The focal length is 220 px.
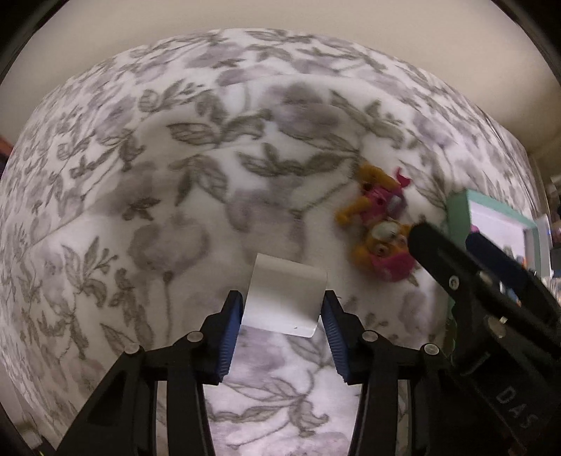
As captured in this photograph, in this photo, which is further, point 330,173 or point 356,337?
point 330,173

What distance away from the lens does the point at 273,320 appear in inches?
4.36

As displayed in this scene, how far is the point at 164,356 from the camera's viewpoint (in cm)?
6.8

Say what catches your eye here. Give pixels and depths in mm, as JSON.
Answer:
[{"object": "flowered bedspread", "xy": [175, 210], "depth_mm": 144}, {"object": "small white block", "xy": [286, 298], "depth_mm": 110}]

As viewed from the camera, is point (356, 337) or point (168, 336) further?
point (168, 336)

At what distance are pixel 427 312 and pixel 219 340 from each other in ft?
0.524

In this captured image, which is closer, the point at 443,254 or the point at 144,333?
the point at 443,254

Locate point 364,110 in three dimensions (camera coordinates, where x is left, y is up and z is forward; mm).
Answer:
(-81, 125, 168)

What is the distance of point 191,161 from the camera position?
0.148 meters

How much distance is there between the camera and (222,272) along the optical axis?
0.455 ft

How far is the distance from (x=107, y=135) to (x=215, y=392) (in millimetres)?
263

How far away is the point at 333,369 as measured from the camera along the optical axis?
0.130 m

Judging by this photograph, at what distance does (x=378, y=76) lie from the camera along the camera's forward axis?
0.182 meters

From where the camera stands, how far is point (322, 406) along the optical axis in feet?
0.407

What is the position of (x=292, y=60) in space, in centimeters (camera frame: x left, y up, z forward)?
(-1.5, 20.2, 17.9)

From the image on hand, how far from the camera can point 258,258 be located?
11.6cm

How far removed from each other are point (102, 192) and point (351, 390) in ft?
0.872

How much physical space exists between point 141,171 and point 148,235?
58mm
